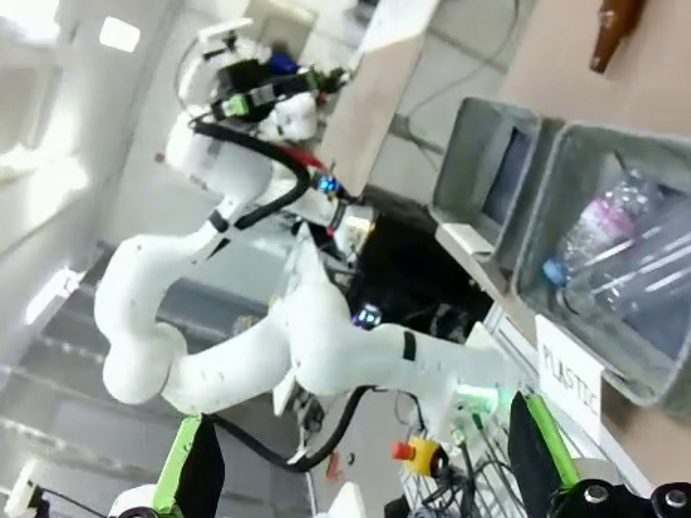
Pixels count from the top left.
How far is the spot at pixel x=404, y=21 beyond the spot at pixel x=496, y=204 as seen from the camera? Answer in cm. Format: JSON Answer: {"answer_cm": 117.0}
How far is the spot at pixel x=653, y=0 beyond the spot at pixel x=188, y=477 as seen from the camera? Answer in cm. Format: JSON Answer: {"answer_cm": 51.9}
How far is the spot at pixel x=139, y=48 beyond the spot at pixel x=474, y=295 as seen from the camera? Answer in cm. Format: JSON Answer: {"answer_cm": 203.1}
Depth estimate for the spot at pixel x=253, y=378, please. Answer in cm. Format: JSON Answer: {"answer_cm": 83.8}
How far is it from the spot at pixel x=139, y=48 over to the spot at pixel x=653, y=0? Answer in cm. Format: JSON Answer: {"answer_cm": 444.2}
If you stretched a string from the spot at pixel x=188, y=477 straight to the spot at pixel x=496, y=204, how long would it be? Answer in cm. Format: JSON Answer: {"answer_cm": 83.8}
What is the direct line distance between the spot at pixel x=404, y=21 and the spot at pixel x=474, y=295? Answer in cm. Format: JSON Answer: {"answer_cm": 115.3}
